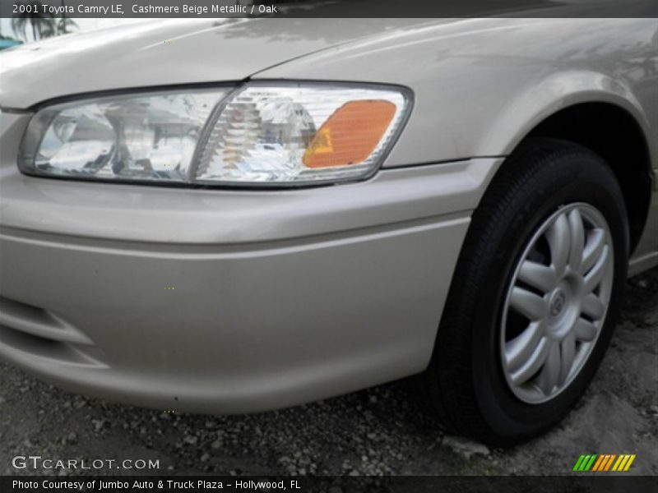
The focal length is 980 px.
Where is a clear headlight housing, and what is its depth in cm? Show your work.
Position in the image: (220, 135)
Edge pixels: (22, 142), (400, 126)
Size in the image = sqrt((400 - 22)^2 + (142 - 126)^2) = 378 px
Real size ≈ 63.1 cm
Distance = focal length * real size / size in the image = 980 * 63.1 / 378 = 163.6 cm
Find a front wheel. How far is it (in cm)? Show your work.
Position in the image: (530, 297)
Edge pixels: (483, 440), (579, 146)
Size in the image = sqrt((579 - 483)^2 + (440 - 146)^2) = 309 px
Real size ≈ 59.7 cm
Distance = focal length * real size / size in the image = 980 * 59.7 / 309 = 189.3 cm
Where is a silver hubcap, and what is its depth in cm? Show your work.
Position in the image: (556, 303)
Edge pixels: (526, 402), (587, 205)
Size in the image = sqrt((587 - 526)^2 + (402 - 205)^2) = 206 px
Real size ≈ 41.2 cm
Distance = focal length * real size / size in the image = 980 * 41.2 / 206 = 196.0 cm
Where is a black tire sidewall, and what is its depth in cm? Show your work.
Position in the image: (498, 275)
Edge pixels: (503, 443), (580, 152)
Size in the image = sqrt((580 - 503)^2 + (443 - 152)^2) = 301 px
Real size ≈ 57.5 cm
Distance = focal length * real size / size in the image = 980 * 57.5 / 301 = 187.2 cm
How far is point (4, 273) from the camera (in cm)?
167.5
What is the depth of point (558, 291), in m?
1.943
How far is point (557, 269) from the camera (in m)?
1.909
